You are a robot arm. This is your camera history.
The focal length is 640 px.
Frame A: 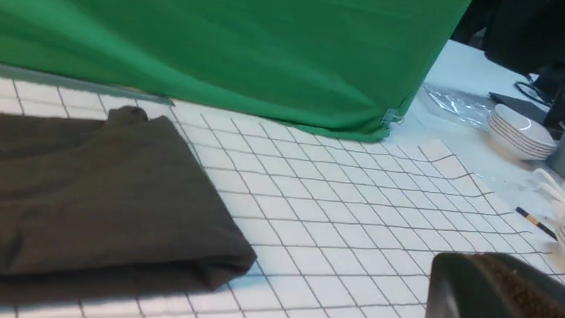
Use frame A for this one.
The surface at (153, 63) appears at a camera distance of 77.1 cm.
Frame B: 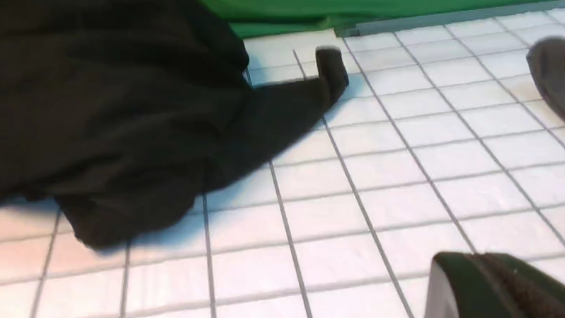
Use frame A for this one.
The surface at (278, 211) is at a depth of 71.7 cm.
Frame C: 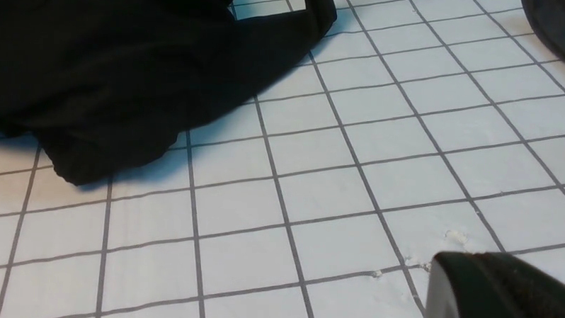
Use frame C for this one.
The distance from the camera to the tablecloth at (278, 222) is 33.5 cm.
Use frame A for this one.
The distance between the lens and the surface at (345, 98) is 95.6 cm.
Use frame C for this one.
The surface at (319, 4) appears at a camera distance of 48.8 cm.
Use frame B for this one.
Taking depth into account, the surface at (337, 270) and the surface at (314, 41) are 32.1 cm apart.
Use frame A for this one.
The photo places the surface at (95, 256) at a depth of 45.9 cm.
